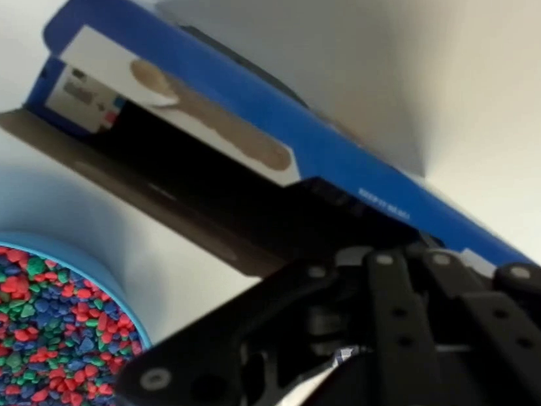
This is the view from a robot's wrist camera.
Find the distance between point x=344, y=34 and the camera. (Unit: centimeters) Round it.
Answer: Roughly 27 centimeters.
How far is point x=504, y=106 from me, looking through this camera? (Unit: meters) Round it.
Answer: Roughly 0.30 meters from the viewpoint.
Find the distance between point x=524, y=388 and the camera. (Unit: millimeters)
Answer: Estimated at 75 millimeters.
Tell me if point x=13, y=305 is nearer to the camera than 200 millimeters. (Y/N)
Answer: N
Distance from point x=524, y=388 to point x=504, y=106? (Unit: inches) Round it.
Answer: Estimated: 10 inches.
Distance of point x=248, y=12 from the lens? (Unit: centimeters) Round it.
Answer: Roughly 26 centimeters from the viewpoint.
